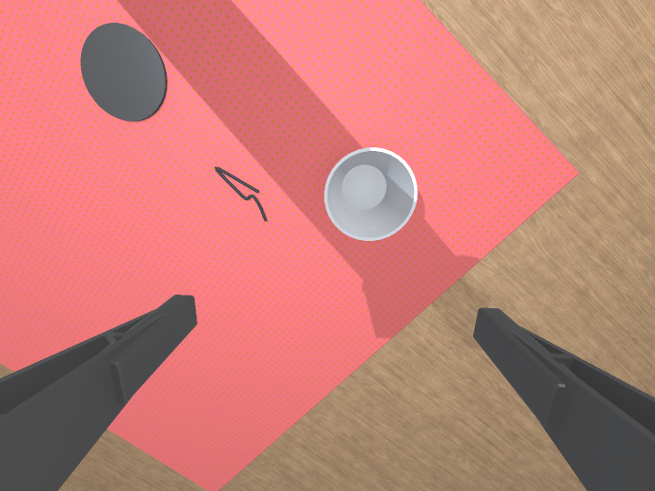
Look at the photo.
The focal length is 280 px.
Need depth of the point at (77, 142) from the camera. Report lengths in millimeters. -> The depth is 358 millimeters.
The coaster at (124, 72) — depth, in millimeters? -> The coaster at (124, 72) sits about 327 millimeters away.
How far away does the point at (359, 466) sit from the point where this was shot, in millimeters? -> Around 1511 millimeters.
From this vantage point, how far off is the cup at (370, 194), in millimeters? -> Looks like 352 millimeters.
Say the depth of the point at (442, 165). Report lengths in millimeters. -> 340 millimeters from the camera.
